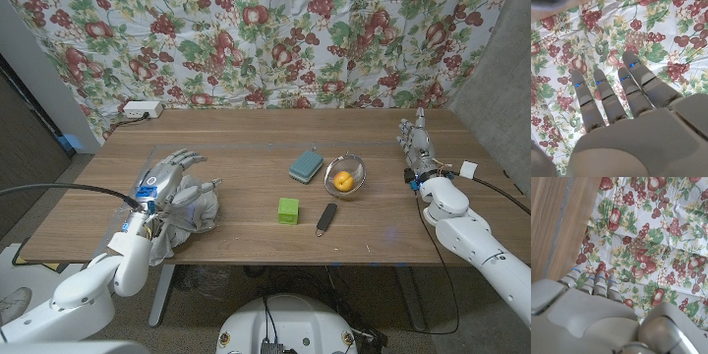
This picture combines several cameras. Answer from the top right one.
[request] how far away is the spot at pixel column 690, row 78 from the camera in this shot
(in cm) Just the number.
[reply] 74.4
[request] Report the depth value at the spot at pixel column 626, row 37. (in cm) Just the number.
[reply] 65.0
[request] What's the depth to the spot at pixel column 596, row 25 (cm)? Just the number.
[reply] 65.6
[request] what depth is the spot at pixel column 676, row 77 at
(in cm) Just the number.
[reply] 74.0
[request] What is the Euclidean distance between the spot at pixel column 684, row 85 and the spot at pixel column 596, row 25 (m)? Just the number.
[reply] 0.473
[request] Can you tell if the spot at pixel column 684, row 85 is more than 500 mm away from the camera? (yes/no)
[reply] yes
